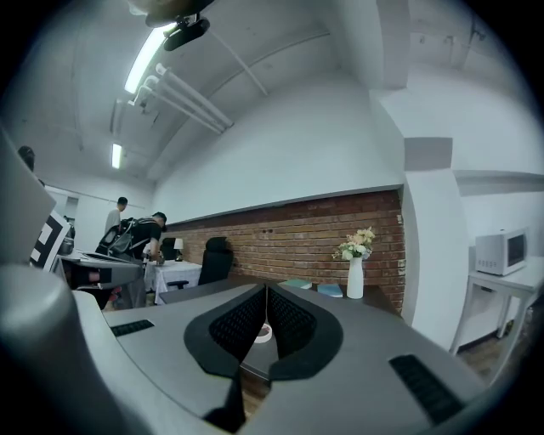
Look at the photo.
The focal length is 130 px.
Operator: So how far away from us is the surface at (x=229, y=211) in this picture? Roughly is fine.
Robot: 1.3 metres.
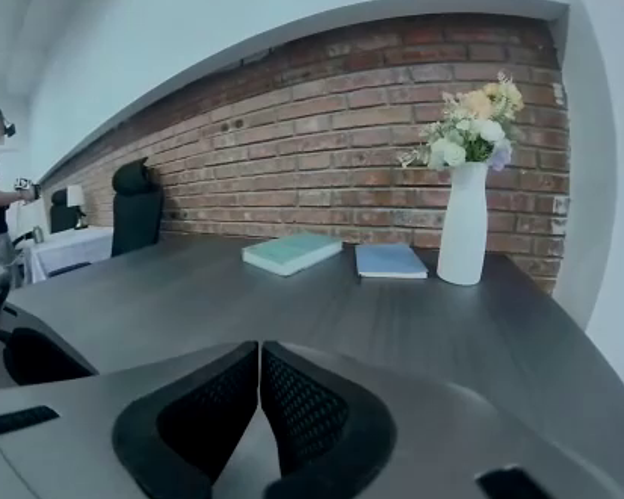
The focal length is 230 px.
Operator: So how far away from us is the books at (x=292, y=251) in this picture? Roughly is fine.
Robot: 0.6 metres.
